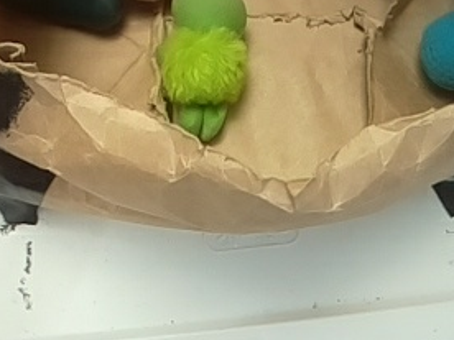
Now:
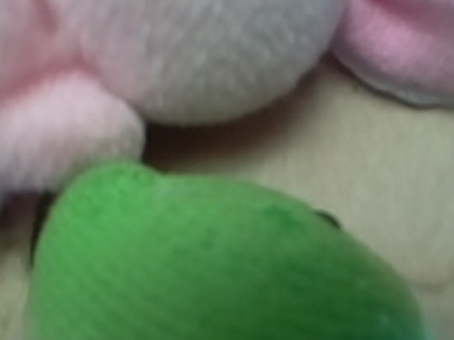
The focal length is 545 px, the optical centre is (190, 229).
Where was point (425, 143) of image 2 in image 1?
out of view
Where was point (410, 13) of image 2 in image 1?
out of view
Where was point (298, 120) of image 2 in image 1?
out of view
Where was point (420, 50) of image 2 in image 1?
out of view
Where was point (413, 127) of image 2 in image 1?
out of view
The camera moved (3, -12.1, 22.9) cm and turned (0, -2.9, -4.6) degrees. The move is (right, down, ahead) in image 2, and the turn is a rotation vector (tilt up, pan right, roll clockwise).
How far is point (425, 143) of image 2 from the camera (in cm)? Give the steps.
Match in image 1: out of view, so can't triangulate
Depth: about 7.0 cm
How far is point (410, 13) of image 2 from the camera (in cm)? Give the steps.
Match in image 1: out of view, so can't triangulate
Depth: about 6.1 cm
